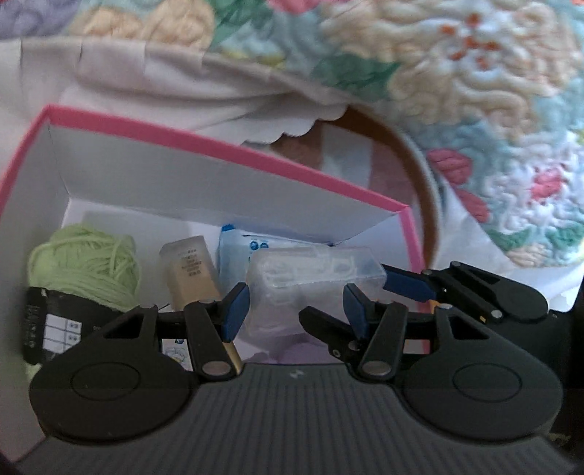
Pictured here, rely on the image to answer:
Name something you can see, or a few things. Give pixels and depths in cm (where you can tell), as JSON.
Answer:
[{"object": "blue-white packet", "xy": [252, 245]}, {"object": "floral quilted blanket", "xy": [475, 91], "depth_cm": 13.3}, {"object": "pink-rimmed white box", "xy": [226, 146], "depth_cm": 14.7}, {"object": "beige tube", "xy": [192, 270], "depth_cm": 17.8}, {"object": "green yarn ball", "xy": [88, 267], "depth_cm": 11.0}]

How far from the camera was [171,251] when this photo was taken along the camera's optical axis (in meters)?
0.18

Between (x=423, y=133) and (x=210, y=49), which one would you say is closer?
(x=210, y=49)

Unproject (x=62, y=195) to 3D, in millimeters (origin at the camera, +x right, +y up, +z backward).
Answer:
(-176, 22, -150)

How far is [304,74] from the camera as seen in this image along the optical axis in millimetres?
181

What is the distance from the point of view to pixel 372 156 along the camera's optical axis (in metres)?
0.26

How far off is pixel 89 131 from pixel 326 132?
235mm

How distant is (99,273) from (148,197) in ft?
0.27

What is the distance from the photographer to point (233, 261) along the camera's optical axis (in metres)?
0.22

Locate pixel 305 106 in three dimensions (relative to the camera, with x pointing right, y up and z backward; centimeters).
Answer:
(1.0, 10.7, -23.0)

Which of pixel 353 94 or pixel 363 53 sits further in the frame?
pixel 353 94

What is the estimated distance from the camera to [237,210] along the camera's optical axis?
213 millimetres

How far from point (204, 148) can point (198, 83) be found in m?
0.08

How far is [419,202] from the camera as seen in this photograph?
255 millimetres

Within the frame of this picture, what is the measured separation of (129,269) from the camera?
13.5 centimetres

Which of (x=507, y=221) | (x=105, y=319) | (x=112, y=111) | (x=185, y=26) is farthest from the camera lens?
(x=507, y=221)

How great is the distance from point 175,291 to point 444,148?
0.779 feet

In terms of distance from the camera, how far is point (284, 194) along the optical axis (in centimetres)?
19.5
